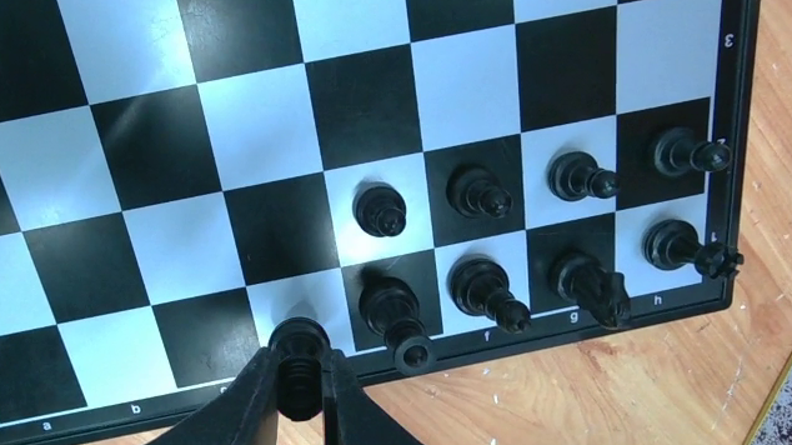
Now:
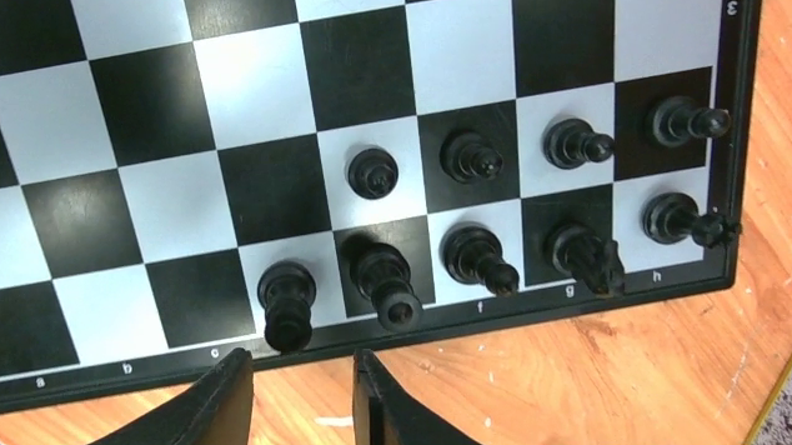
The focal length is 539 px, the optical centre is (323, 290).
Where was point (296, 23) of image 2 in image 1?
[301, 63]
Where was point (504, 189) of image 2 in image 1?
[509, 221]
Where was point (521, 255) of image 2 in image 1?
[526, 284]
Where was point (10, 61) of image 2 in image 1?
[9, 108]
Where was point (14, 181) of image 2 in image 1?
[15, 228]
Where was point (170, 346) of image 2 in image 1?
[179, 386]
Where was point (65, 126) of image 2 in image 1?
[67, 172]
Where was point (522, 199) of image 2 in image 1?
[527, 230]
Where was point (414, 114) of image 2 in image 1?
[420, 150]
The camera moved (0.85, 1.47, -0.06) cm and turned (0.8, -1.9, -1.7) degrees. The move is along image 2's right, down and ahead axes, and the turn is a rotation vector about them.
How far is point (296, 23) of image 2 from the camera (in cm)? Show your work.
Match in image 1: (301, 63)
Lens distortion: small
Corrected for the turn = (301, 63) rotated by (-0.8, 1.9, 1.7) degrees = (326, 72)
Shift in y = 72 - 23 = 49 px
Pixels from centre = 72 - 290 = -218 px
Depth = (focal length · move down - pixels from centre · move ahead) / shift = (539 · 1.47 - (-218) · (-0.06)) / 49 = (792.33 - 13.08) / 49 = 779.25 / 49 = 15.9 cm
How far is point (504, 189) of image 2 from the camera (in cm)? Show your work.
Match in image 1: (509, 221)
Lens distortion: small
Corrected for the turn = (509, 221) rotated by (-0.8, 1.9, 1.7) degrees = (531, 234)
Shift in y = 234 - 189 = 45 px
Pixels from centre = 234 - 290 = -56 px
Depth = (focal length · move down - pixels from centre · move ahead) / shift = (539 · 1.47 - (-56) · (-0.06)) / 45 = (792.33 - 3.36) / 45 = 788.97 / 45 = 17.5 cm
